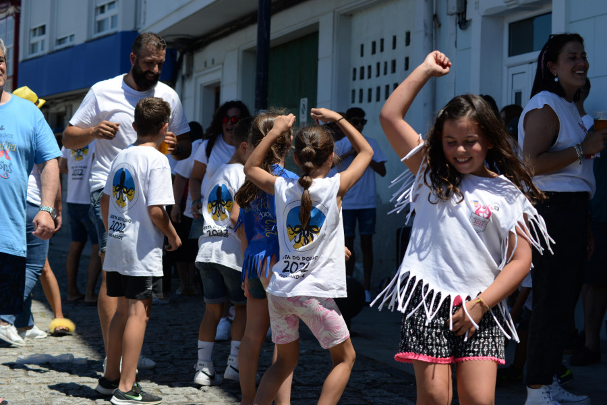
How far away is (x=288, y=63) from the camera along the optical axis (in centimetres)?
1247

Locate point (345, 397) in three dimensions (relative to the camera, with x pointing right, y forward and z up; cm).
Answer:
(25, 438, -113)

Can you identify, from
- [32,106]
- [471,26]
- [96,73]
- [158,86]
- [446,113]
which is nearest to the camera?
[446,113]

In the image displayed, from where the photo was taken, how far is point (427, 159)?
2.89 m

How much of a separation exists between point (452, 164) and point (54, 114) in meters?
20.6

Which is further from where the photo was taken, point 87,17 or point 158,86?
point 87,17

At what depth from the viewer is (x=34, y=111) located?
4.08m

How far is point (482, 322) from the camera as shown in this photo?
2764mm

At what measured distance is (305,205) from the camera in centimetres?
343

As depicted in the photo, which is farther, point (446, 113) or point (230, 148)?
point (230, 148)

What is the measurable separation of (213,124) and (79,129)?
3.85 ft

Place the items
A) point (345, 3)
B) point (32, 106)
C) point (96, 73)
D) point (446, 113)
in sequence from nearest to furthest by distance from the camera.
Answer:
point (446, 113) → point (32, 106) → point (345, 3) → point (96, 73)

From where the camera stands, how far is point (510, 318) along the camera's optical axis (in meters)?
2.85

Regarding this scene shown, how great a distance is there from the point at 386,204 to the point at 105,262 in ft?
19.0

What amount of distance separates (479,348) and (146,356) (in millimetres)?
3282

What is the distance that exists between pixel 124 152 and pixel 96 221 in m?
0.74

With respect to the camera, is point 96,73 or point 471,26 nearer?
point 471,26

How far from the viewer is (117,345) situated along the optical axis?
428cm

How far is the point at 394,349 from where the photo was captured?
5840mm

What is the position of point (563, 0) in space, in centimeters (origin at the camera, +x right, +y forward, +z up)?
(229, 662, 178)

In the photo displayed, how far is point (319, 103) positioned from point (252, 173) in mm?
7503

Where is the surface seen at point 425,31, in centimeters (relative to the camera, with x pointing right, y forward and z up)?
(142, 870, 198)

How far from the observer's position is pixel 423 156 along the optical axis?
2939mm
